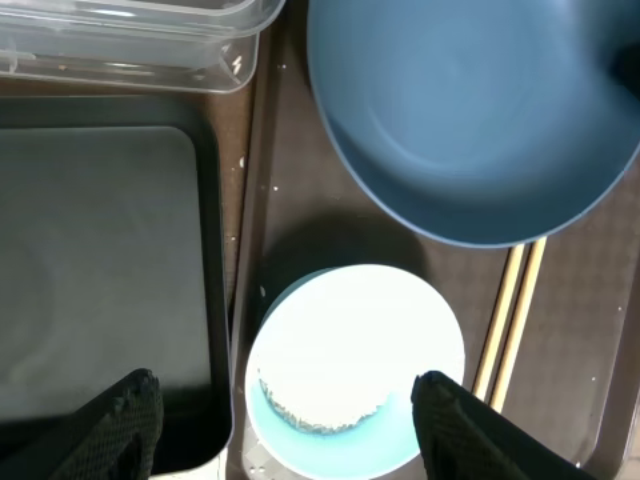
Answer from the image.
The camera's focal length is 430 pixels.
Camera distance of the black tray at (20,188)? Report lengths in inches. Answer in JSON.
=> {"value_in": 8.7}
Does the blue bowl at (486,124) lie closer than 4 inches to the tips of the claw? Answer in JSON.
=> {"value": false}
Is the black tray at (20,188) located on the left relative to the gripper in this image? Answer in JSON.
=> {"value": true}
How far does the arm still need to advance before the fingertips are even with the chopstick at (530,279)? Report lengths in inches. Answer in JSON.
=> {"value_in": 7.1}
Tell me which way, left or right, the TCP should go for the chopstick at (530,279). Answer in JSON.
=> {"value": "right"}
